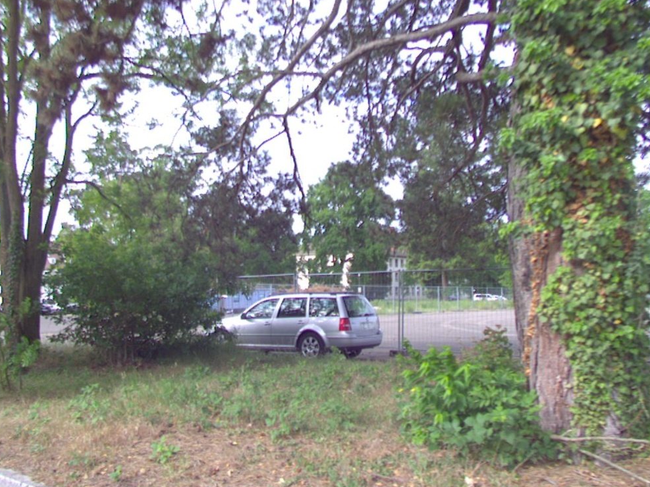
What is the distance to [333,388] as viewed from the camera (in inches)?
332

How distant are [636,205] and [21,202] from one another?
359 inches

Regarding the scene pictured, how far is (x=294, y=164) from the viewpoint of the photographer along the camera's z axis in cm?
1153

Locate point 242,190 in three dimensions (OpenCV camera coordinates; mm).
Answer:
(-1481, -901, 11558)

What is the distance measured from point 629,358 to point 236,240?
9.13 meters

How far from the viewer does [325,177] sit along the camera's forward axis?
542 inches

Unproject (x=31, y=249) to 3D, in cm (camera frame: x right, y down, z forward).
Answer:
(-537, 9, 1164)

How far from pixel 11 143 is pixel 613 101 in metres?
8.93

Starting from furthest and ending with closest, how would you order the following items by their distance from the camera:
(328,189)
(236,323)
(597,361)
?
(236,323) → (328,189) → (597,361)

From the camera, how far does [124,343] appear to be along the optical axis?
461 inches

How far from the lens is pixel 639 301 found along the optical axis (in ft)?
14.3

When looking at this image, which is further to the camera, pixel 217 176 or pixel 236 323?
pixel 236 323

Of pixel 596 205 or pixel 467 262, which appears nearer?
pixel 596 205

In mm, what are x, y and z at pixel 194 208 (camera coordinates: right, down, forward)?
(-2399, -619, 11913)

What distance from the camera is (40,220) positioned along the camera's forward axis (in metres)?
11.8

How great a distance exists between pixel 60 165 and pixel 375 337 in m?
7.33

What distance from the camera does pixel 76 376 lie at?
417 inches

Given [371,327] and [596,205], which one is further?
[371,327]

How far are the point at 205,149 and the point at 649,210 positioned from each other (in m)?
9.12

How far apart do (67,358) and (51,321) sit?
1088 millimetres

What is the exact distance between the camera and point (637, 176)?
14.9 feet

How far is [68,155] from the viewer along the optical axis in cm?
1290

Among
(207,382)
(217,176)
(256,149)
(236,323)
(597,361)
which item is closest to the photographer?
(597,361)
